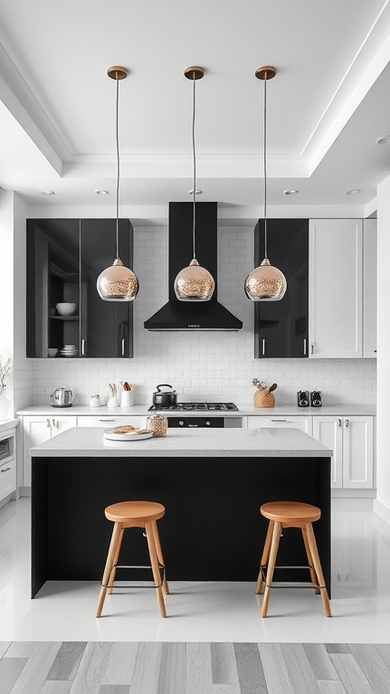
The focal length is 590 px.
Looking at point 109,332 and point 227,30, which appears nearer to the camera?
point 227,30

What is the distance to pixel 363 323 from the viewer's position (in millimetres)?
5782

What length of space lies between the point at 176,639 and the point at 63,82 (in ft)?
11.0

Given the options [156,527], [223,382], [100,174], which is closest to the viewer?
[156,527]

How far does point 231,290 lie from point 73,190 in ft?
6.20

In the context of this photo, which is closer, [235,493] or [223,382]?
[235,493]

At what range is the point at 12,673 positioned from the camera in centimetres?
230

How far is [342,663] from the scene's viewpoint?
240cm

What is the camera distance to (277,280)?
3575 millimetres

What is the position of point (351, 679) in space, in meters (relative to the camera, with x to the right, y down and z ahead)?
(0.63, 1.33, 2.27)

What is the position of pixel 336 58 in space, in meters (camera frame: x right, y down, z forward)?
(0.82, -1.67, 3.56)

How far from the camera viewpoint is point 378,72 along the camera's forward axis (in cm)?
335

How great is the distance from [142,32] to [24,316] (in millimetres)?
3171

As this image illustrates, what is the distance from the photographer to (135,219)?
5983 mm

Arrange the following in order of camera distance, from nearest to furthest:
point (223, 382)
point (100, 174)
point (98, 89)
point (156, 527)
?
1. point (156, 527)
2. point (98, 89)
3. point (100, 174)
4. point (223, 382)

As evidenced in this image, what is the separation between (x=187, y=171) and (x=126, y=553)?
3.19 metres

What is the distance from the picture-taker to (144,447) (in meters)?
3.15

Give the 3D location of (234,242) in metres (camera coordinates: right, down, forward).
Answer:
(0.42, -1.09, 6.31)

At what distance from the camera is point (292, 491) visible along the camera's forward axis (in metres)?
3.42

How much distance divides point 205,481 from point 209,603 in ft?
2.23

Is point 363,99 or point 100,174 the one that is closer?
point 363,99

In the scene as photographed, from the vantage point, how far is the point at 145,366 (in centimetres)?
627

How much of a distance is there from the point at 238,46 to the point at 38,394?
13.1 ft
